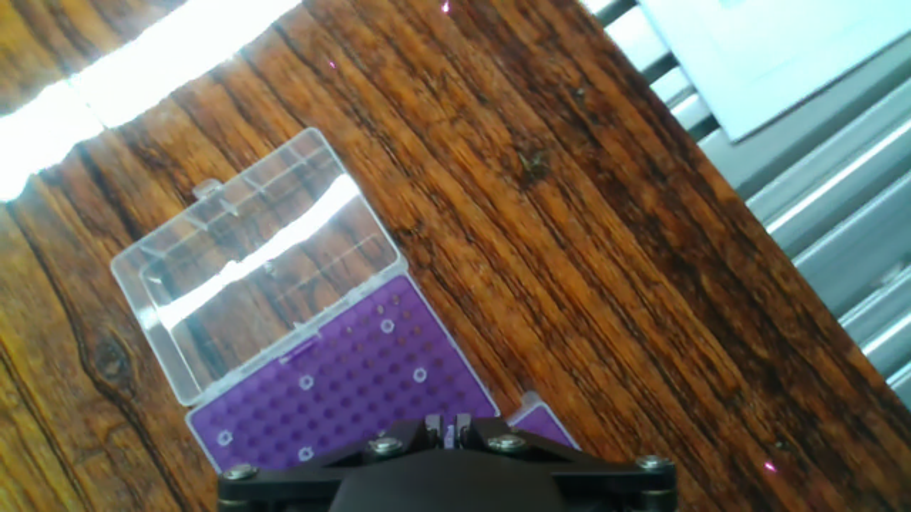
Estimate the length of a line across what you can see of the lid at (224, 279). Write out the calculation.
Real size ≈ 13.1 cm
Edge pixels: (144, 331), (360, 193)
Size in the image = √((360 − 144)² + (331 − 193)²) = 256 px
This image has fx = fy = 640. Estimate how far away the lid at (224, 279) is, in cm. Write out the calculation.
Depth = focal length × real size / size in the image = 640 × 13.1 / 256 = 32.8 cm
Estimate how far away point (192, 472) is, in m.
0.341
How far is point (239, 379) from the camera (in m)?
0.299
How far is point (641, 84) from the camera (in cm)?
34.7
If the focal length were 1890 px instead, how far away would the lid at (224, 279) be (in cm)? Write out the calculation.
Depth = focal length × real size / size in the image = 1890 × 13.1 / 256 = 96.7 cm
